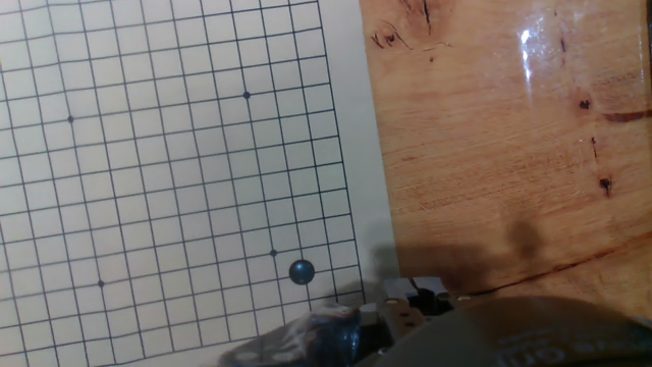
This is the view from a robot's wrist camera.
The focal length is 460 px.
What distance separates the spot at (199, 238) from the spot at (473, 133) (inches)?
roughly 9.9 inches
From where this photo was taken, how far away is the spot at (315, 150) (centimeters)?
roughly 39.3 centimeters
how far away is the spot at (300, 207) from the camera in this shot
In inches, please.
roughly 15.5 inches
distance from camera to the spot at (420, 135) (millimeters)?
roughly 400 millimeters
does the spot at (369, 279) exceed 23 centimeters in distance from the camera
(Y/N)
Y
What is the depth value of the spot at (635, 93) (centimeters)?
roughly 41.3 centimeters
